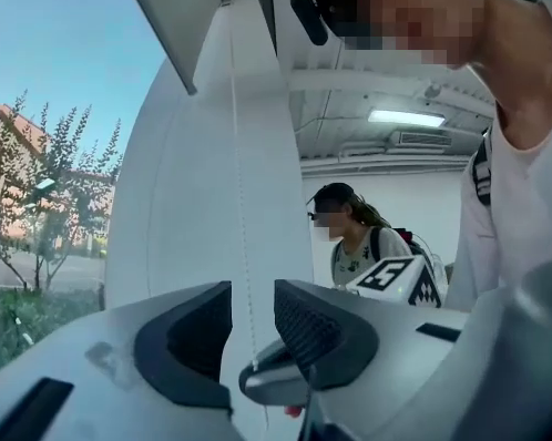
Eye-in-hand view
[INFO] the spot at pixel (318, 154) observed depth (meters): 2.74
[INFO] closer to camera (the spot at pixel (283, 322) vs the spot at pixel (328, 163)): spot at pixel (283, 322)
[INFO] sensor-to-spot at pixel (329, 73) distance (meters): 1.21
